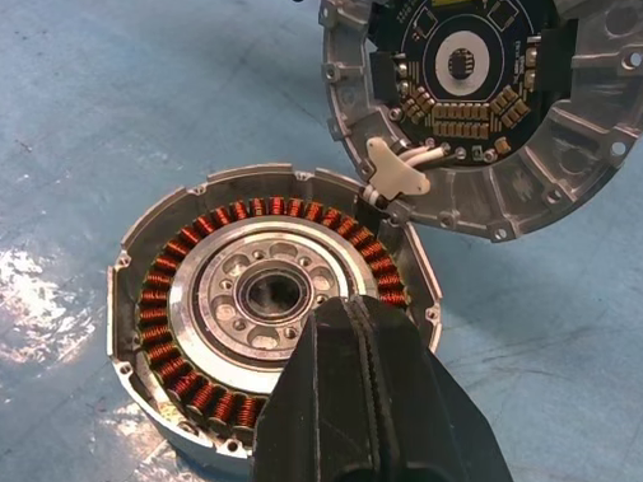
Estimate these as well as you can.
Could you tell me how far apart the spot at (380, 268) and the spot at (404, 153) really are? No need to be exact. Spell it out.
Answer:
Four centimetres.
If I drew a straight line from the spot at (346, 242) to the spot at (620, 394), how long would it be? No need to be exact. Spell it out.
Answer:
Ten centimetres.
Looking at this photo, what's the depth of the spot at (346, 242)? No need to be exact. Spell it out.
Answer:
Sixteen centimetres.
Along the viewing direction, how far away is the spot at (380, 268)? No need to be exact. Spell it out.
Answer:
Sixteen centimetres.
